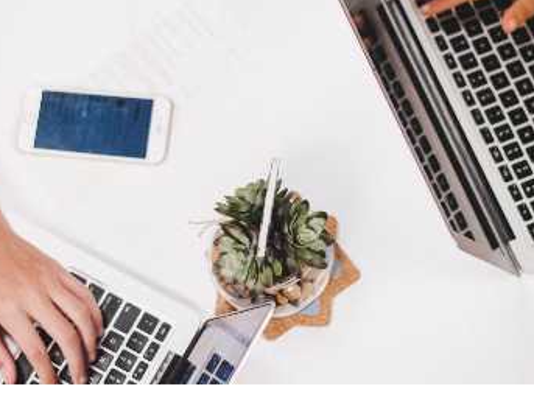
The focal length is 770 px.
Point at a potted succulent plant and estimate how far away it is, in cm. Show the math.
Pixel: (282, 256)
Endpoints: (224, 203), (316, 298)
Size in pixels = √((316 - 224)² + (298 - 203)²) = 132 px
Physical size ≈ 10.2 cm
Distance = focal length × physical size / size in pixels = 770 × 10.2 / 132 = 59.5 cm
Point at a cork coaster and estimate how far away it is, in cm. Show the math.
Pixel: (321, 304)
Endpoints: (265, 332), (354, 265)
Size in pixels = √((354 - 265)² + (332 - 265)²) = 111 px
Physical size ≈ 9.7 cm
Distance = focal length × physical size / size in pixels = 770 × 9.7 / 111 = 67.3 cm
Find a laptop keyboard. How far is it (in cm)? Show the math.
Pixel: (115, 344)
Endpoints: (17, 374), (170, 326)
Size in pixels = √((170 - 17)² + (374 - 326)²) = 160 px
Physical size ≈ 14.1 cm
Distance = focal length × physical size / size in pixels = 770 × 14.1 / 160 = 67.9 cm
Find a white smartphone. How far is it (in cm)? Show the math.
Pixel: (95, 125)
Endpoints: (21, 120), (168, 129)
Size in pixels = √((168 - 21)² + (129 - 120)²) = 147 px
Physical size ≈ 13.7 cm
Distance = focal length × physical size / size in pixels = 770 × 13.7 / 147 = 71.8 cm
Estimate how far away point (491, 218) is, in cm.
65.6
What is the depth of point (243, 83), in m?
0.72
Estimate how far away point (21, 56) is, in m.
0.73
